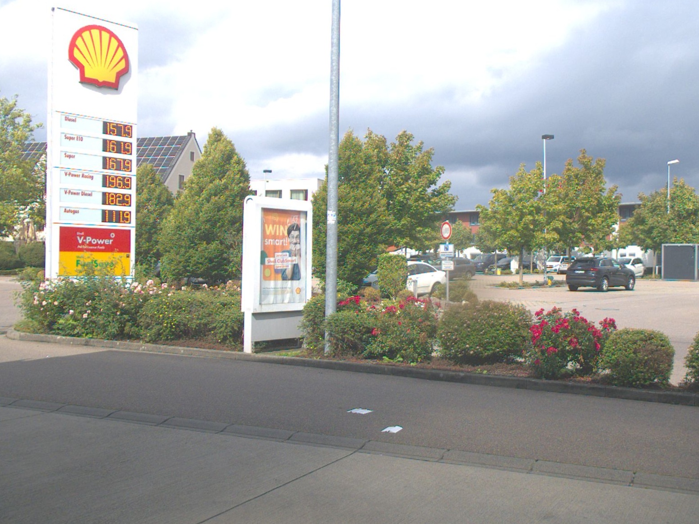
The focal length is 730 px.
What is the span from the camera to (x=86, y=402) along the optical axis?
8.41 metres

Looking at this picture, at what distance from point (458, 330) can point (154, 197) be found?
30537 mm

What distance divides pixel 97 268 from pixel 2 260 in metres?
40.7

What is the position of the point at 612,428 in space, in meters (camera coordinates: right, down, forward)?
(2.47, 1.50, 6.78)

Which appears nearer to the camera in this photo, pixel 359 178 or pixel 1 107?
pixel 359 178

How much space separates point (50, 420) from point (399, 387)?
407 cm

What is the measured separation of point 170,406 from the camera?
801cm

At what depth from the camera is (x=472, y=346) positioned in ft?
33.3

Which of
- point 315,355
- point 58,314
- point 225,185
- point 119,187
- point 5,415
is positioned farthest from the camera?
point 225,185

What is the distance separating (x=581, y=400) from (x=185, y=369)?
18.8 ft

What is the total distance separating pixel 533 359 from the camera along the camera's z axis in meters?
9.36

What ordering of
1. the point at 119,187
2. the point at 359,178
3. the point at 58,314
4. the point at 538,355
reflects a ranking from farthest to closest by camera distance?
the point at 359,178, the point at 119,187, the point at 58,314, the point at 538,355

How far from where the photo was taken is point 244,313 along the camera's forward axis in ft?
45.7

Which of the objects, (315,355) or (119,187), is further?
(119,187)

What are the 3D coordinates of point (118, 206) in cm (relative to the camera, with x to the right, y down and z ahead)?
(-556, -129, 1788)

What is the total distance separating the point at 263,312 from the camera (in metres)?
13.2

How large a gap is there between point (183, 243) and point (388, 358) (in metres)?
23.4

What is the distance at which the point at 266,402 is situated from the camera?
8271 millimetres

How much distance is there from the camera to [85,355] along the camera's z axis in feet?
41.4

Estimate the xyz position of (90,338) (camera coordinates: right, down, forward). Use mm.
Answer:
(-5103, 1432, 14599)

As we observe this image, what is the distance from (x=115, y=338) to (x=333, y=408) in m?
7.71

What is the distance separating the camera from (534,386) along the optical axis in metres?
9.13
